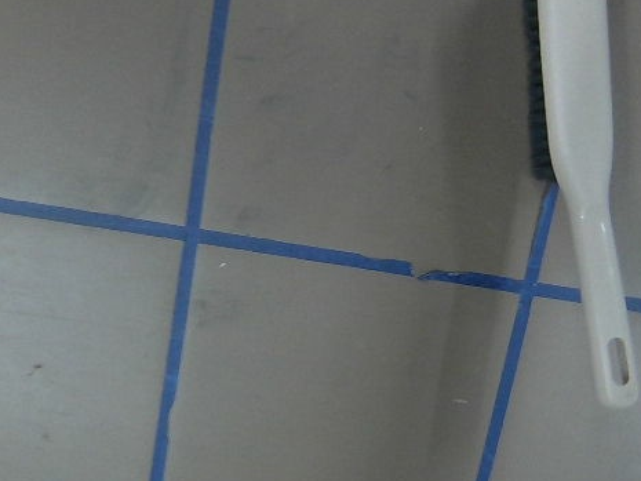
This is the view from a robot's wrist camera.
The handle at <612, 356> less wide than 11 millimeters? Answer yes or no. No.
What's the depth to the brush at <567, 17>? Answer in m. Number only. 0.368
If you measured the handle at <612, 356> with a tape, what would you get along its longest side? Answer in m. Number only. 0.119
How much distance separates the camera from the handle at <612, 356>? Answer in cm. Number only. 38.8
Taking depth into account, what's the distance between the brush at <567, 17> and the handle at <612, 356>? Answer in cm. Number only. 20.2
